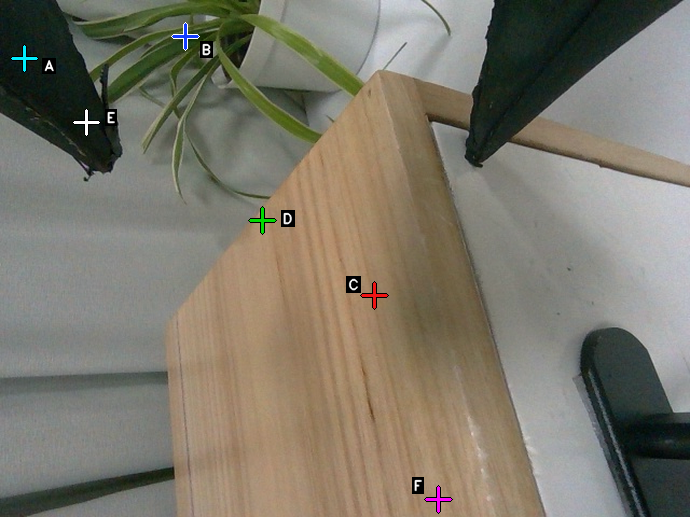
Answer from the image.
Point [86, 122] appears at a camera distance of 9.0 cm.
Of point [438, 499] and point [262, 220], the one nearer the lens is point [438, 499].
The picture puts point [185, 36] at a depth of 42.8 cm.
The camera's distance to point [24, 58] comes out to 7.5 cm.
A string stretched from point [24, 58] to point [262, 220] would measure 7.8 cm.
